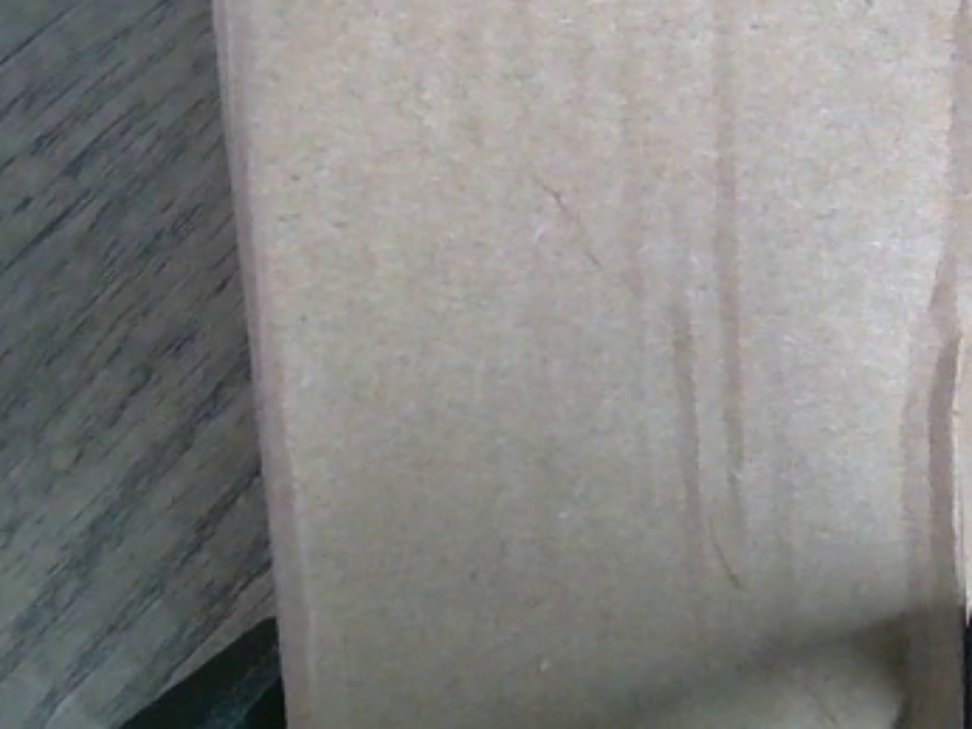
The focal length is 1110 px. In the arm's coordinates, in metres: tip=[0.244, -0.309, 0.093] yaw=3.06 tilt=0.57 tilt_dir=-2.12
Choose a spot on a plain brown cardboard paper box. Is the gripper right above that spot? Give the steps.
Plain brown cardboard paper box: at (607, 232)
Where the gripper would land: (652, 678)
Error right in the picture ≈ -0.008 m
Error up in the picture ≈ 0.036 m
Picture right, in the arm's axes = (cos(yaw), sin(yaw)) = (cos(3.06), sin(3.06)) = (-0.997, 0.082)
Picture up, in the arm's axes = (-sin(yaw), cos(yaw)) = (-0.082, -0.997)
Move = error right × picture right + error up × picture up = -0.008 × (-0.997, 0.082) + 0.036 × (-0.082, -0.997) = (0.005, -0.037) m
Goal = tip + move = (0.244, -0.309) + (0.005, -0.037) = (0.249, -0.346) m
Length of the move = √(0.005² + (-0.037)²) = 0.037 m
Lined up (within 0.02 m)? 0.037 ≥ 0.02, so no
